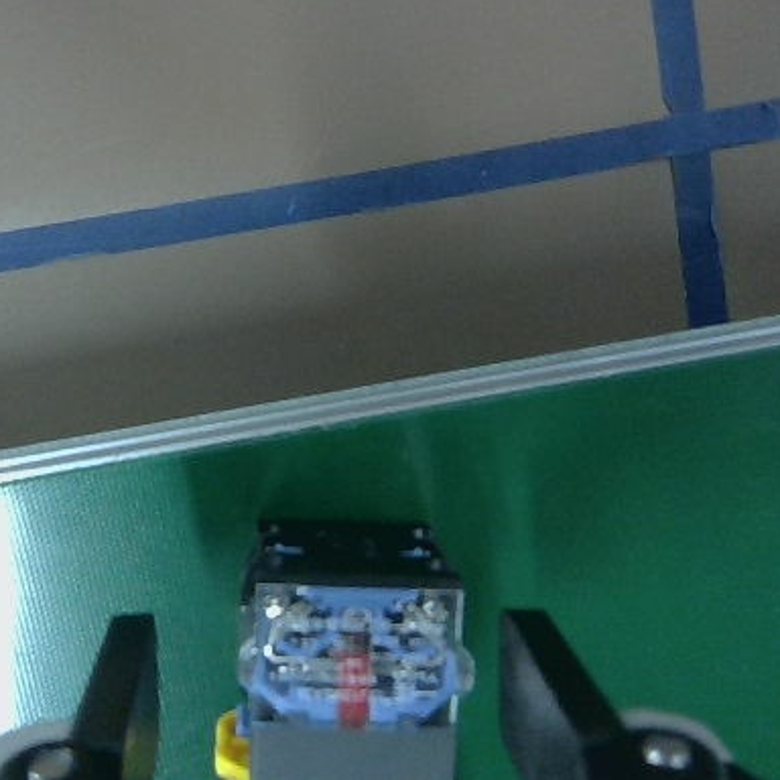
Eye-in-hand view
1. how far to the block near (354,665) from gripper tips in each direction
5mm right, then 1mm down, then 1mm forward
